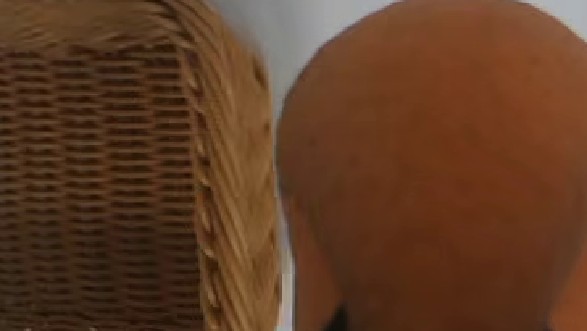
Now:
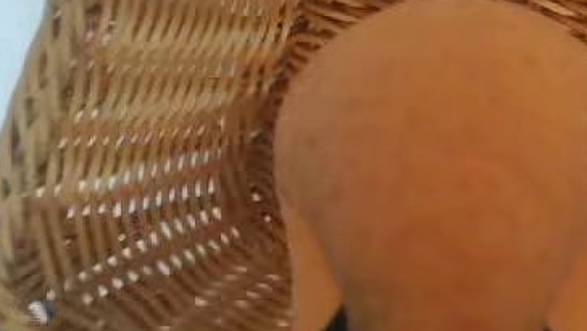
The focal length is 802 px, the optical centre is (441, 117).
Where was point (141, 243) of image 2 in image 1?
out of view
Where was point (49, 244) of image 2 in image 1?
out of view
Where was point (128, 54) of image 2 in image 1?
out of view
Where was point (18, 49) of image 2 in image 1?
out of view
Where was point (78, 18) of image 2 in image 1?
out of view
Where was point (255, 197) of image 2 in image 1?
out of view
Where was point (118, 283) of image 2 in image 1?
out of view
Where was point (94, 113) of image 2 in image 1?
out of view
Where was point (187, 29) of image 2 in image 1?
out of view
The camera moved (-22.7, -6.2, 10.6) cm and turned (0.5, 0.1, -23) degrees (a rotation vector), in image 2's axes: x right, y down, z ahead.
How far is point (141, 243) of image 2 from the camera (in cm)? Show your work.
In image 1: out of view, so can't triangulate
Depth by eye ≈ 25.2 cm
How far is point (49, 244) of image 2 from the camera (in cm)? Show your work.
In image 1: out of view, so can't triangulate
Depth by eye ≈ 22.8 cm
